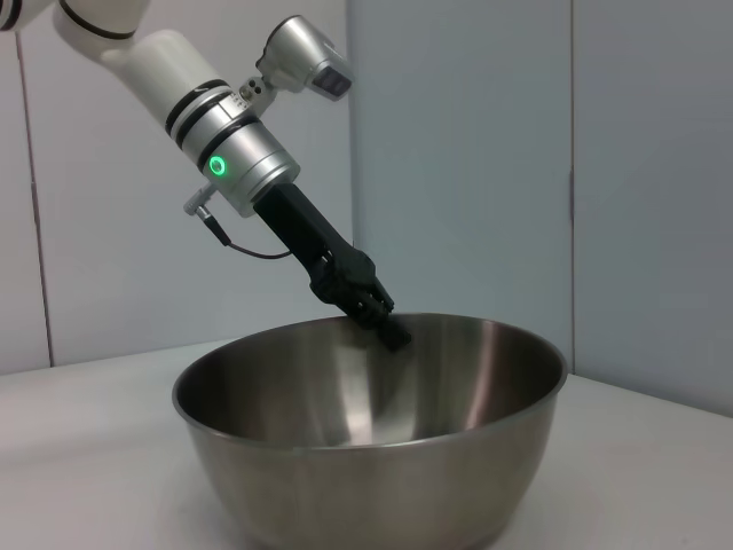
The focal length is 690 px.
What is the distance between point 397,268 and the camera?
0.886m

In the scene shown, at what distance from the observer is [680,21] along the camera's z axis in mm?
507

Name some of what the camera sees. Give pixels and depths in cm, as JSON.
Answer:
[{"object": "bowl", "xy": [367, 460], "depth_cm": 27.7}]

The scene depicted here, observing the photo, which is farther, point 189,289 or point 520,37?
point 189,289

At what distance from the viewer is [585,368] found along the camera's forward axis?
0.615 m

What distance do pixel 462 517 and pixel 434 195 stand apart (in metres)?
0.533

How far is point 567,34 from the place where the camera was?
0.602 meters

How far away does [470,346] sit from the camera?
44.9 centimetres

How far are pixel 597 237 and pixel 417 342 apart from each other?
0.707ft

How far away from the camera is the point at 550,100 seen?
0.625 metres

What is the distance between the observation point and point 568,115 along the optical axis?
0.607 metres

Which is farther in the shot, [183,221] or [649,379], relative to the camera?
[183,221]

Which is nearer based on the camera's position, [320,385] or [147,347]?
[320,385]

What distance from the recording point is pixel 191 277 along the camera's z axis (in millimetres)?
860

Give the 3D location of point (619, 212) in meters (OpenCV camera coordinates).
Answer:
(0.199, -0.052, 0.569)

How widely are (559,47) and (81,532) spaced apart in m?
0.522

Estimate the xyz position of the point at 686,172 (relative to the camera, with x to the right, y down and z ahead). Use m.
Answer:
(0.229, -0.076, 0.513)

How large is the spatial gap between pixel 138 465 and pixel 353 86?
61.2 centimetres
